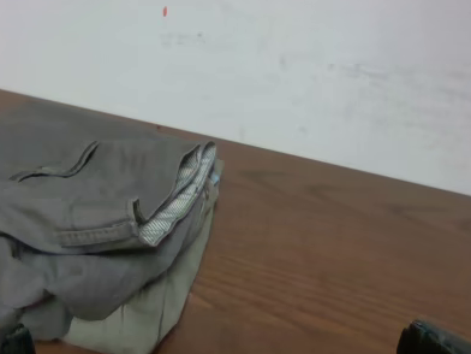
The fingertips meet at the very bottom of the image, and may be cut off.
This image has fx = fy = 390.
- How deep is the fabric at (x=51, y=198) relative to the fingertips, in the gripper's pointing direction?
[A] 0.15 m [B] 0.10 m [C] 0.06 m
- [A] 0.15 m
- Is the fabric at (x=51, y=198) to the gripper's left or to its right?
[A] right [B] left
- [B] left
